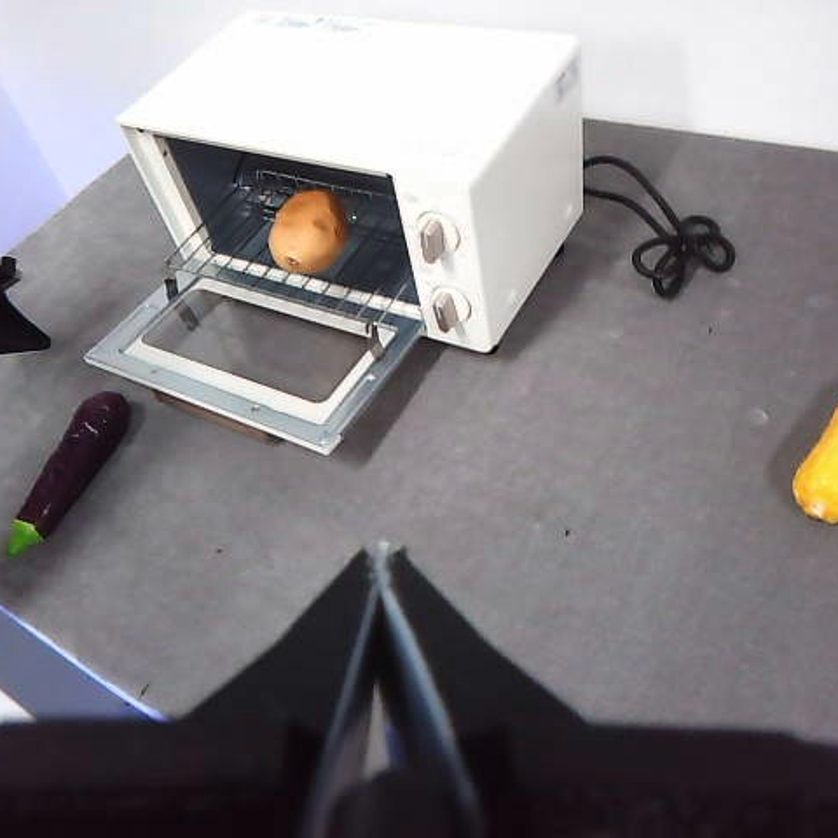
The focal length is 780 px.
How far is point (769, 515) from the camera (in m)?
0.573
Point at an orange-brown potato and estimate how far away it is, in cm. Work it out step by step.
Position in the image: (308, 229)
Edges: (307, 189), (307, 274)
Size in pixels = 274 − 189 = 85 px
Real size ≈ 7.4 cm
Depth = focal length × real size ÷ size in pixels = 780 × 7.4 ÷ 85 = 67.9 cm
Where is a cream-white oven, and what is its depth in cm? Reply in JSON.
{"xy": [390, 107], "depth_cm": 63.0}
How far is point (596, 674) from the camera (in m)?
0.525
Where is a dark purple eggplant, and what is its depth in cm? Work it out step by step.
Position in the image: (70, 468)
Edges: (25, 551), (118, 393)
Size in pixels = √((118 − 25)² + (551 − 393)²) = 183 px
Real size ≈ 16.0 cm
Depth = focal length × real size ÷ size in pixels = 780 × 16.0 ÷ 183 = 68.2 cm
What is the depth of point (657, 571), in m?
0.562
